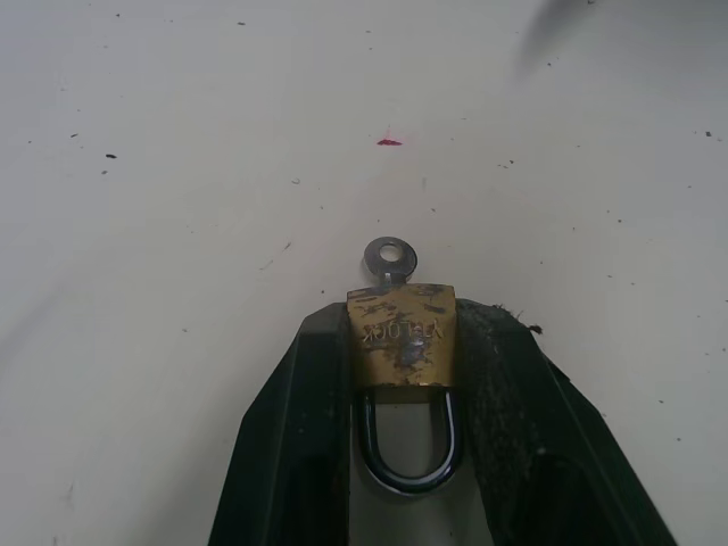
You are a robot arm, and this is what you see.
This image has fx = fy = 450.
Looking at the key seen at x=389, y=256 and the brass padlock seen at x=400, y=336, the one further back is the key.
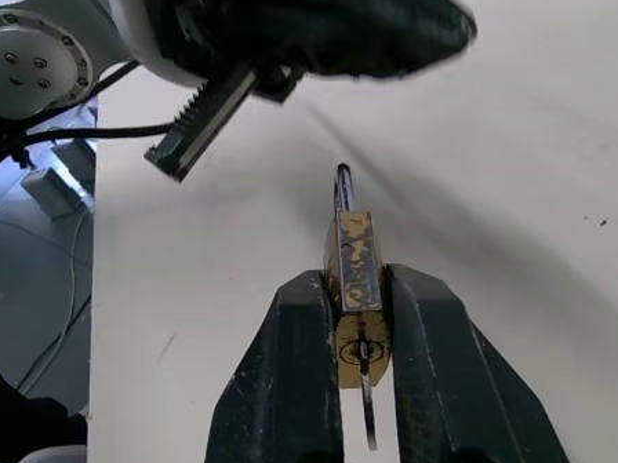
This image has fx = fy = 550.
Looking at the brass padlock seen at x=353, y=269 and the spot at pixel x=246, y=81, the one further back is the spot at pixel x=246, y=81.
